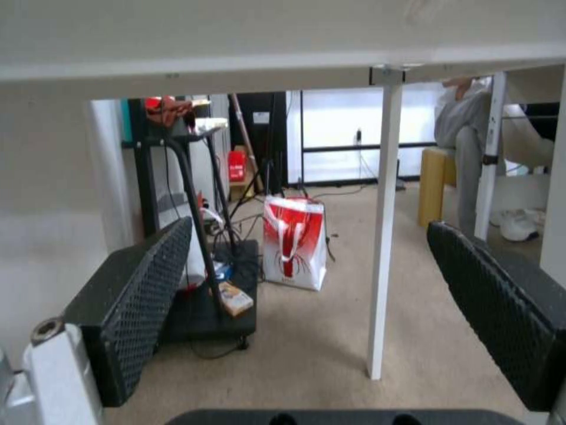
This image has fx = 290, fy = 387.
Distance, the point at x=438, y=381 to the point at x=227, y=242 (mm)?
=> Approx. 1099mm
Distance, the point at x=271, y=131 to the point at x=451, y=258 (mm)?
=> Approx. 2673mm
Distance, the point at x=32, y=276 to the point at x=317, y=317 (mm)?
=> Approx. 966mm
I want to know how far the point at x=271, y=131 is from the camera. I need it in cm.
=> Approx. 270.2cm
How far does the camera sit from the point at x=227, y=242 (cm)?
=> Approx. 159.7cm
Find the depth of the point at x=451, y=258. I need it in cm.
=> Approx. 10.3cm
